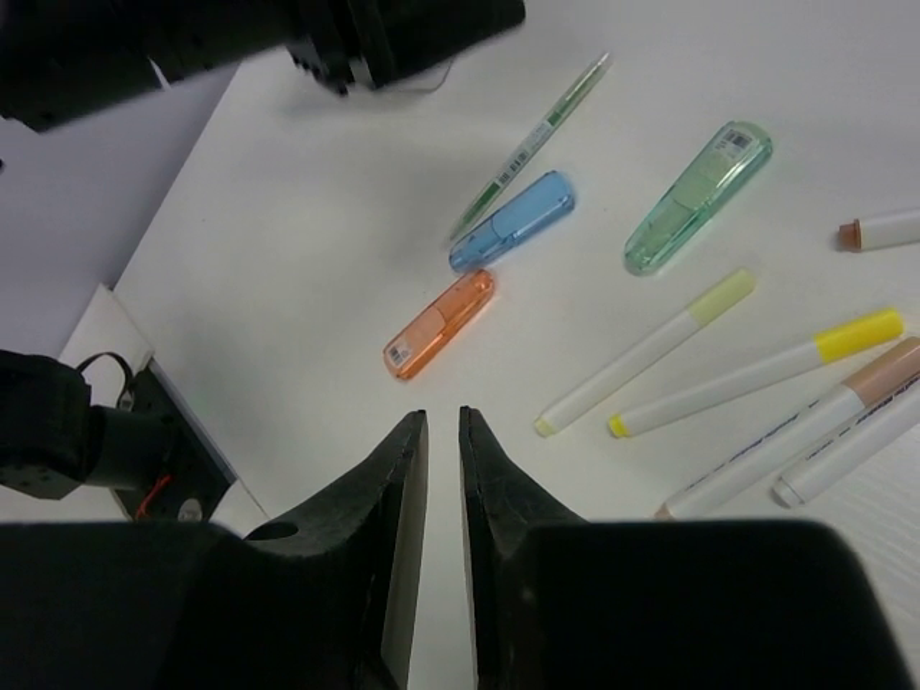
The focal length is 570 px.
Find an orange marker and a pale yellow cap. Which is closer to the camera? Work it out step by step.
Orange marker: at (439, 322), depth: about 34.1 cm
Pale yellow cap: at (723, 296), depth: about 25.8 cm
Comparison: 25.8 < 34.1
Answer: pale yellow cap
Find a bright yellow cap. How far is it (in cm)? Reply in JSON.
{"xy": [860, 335], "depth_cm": 22.3}
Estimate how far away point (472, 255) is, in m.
0.346
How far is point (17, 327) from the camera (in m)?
0.622
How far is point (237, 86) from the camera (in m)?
0.611
